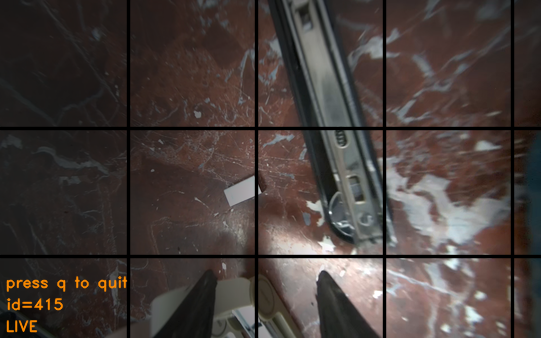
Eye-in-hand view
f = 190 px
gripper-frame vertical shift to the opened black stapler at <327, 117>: Up: 7 centimetres.
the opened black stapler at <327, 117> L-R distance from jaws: Right: 3 centimetres.
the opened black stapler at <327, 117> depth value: 9 centimetres.
